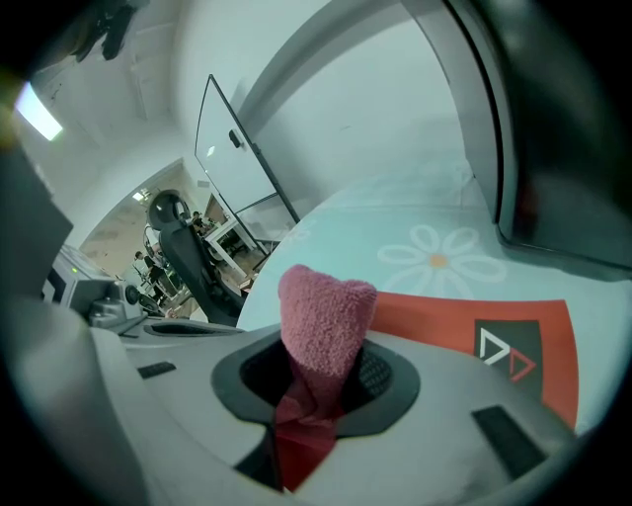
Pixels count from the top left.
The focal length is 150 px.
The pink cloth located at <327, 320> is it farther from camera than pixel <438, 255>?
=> No.
